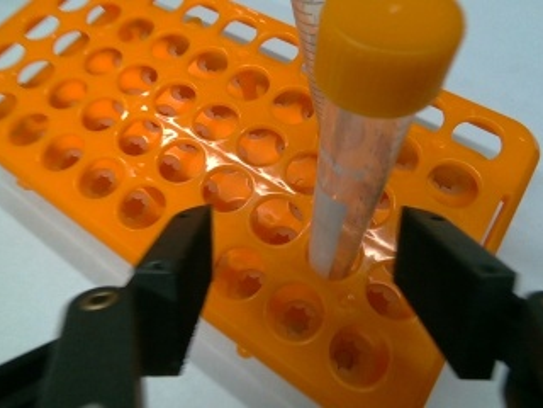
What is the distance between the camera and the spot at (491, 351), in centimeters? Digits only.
6.9
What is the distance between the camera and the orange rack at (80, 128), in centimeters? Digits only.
15.2
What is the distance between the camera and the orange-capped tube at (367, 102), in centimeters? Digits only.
5.4
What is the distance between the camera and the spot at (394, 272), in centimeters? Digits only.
9.8
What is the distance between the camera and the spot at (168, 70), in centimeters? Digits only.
16.2
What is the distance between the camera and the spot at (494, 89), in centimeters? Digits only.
20.3
